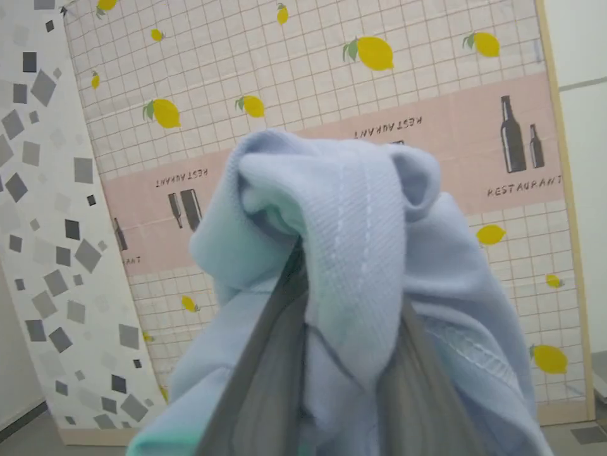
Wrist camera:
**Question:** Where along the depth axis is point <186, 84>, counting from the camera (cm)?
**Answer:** 79.7

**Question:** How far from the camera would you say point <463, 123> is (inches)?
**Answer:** 26.4

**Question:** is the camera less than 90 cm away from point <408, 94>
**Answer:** yes

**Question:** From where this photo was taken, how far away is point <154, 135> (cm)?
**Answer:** 84.2

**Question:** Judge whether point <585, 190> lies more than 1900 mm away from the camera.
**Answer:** no

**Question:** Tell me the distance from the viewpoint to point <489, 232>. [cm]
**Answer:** 69.8

